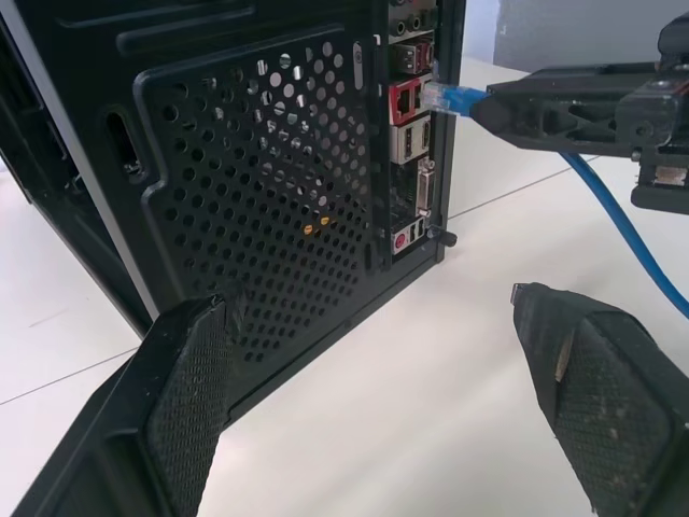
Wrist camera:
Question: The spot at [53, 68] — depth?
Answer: 109 mm

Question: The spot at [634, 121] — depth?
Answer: 126 mm

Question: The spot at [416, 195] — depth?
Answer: 256 mm

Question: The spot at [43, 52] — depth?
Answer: 106 mm

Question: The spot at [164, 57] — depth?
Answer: 126 mm

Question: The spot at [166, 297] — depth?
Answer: 162 mm

